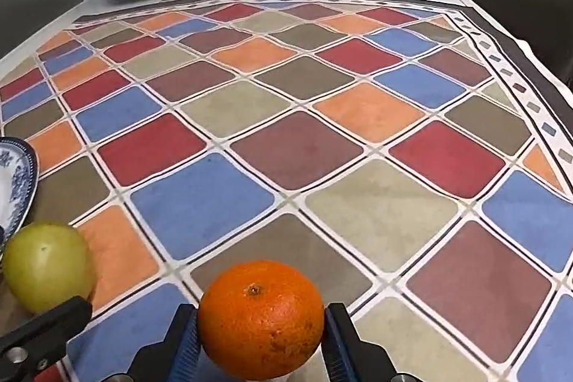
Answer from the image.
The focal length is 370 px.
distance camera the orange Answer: approximately 10.1 cm
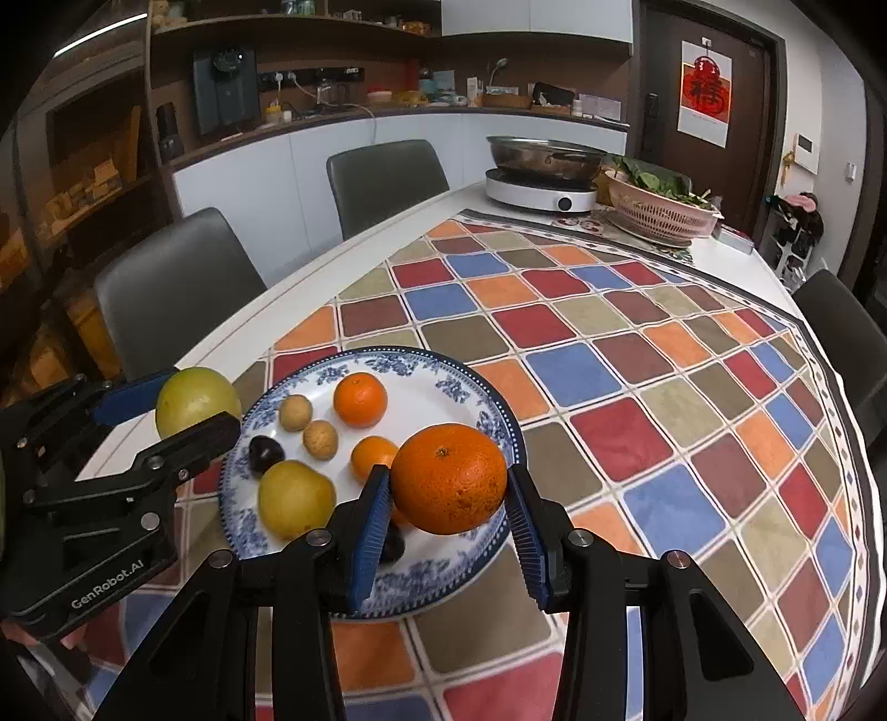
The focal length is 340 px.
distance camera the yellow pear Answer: approximately 16.3 cm
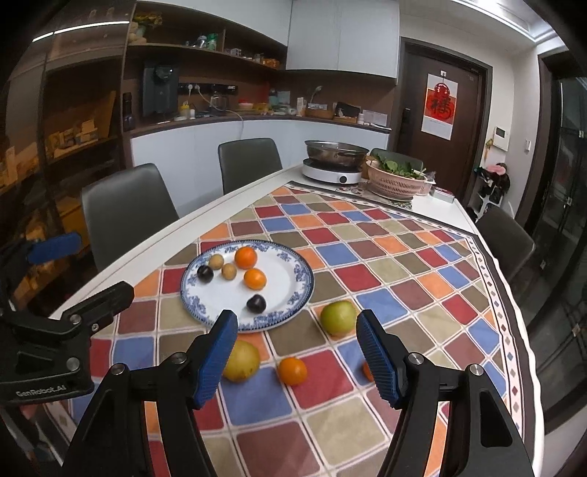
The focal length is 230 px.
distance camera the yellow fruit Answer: approximately 20.9 cm
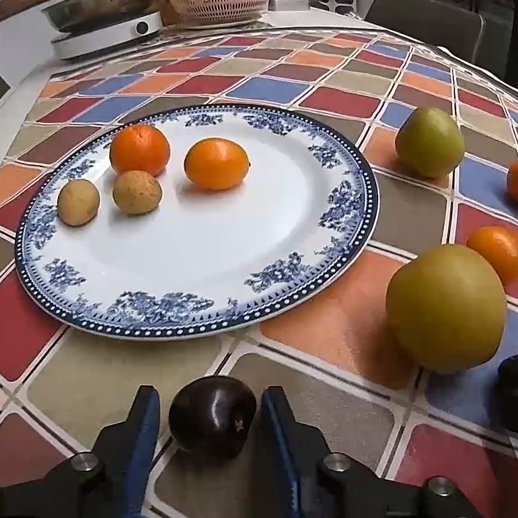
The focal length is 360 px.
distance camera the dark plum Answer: approximately 10.5 cm
